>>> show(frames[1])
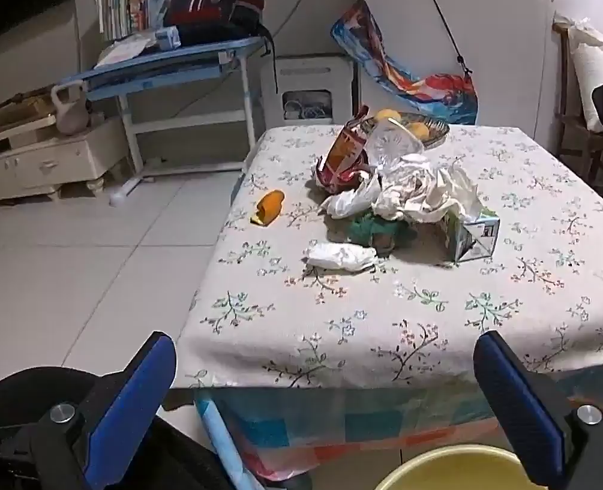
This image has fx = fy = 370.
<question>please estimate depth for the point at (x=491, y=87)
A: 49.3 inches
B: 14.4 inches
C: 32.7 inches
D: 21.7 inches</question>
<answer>A</answer>
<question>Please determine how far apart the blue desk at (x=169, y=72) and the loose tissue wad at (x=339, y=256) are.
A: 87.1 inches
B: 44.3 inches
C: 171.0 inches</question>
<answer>B</answer>
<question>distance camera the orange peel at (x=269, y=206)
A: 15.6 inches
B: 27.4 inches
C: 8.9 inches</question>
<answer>A</answer>
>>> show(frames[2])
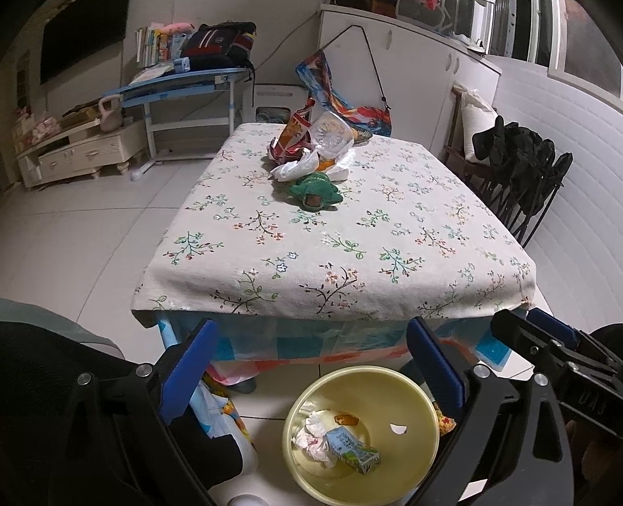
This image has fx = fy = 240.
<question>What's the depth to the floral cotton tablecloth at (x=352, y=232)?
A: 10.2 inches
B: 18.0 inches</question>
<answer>A</answer>
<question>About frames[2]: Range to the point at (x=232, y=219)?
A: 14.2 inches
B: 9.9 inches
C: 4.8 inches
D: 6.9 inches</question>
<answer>B</answer>
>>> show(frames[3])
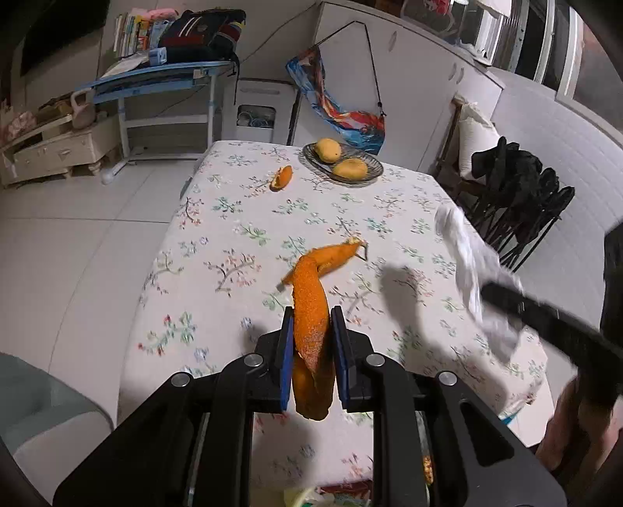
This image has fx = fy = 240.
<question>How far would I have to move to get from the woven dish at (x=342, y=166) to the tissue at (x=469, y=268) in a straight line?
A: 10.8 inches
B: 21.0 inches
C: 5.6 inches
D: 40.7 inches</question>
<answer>A</answer>
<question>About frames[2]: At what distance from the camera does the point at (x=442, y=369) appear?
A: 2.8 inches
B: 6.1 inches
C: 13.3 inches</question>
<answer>A</answer>
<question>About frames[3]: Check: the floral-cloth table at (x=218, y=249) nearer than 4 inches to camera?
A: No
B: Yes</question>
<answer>A</answer>
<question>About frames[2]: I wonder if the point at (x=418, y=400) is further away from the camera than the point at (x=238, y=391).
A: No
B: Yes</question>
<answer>A</answer>
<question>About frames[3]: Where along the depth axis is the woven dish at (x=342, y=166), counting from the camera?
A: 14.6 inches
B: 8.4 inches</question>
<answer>A</answer>
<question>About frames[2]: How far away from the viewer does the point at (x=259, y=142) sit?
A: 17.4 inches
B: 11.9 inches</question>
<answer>A</answer>
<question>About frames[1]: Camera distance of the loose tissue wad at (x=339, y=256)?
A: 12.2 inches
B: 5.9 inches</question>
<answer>A</answer>
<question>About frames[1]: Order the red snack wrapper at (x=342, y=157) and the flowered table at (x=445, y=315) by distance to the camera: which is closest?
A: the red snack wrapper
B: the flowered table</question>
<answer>B</answer>
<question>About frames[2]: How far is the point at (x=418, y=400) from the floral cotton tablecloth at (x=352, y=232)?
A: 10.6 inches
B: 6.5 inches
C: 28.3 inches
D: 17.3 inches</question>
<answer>A</answer>
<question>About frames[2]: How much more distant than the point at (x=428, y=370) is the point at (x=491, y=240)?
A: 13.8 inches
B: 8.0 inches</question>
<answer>B</answer>
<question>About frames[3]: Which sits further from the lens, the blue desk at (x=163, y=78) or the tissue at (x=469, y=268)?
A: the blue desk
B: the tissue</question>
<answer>A</answer>
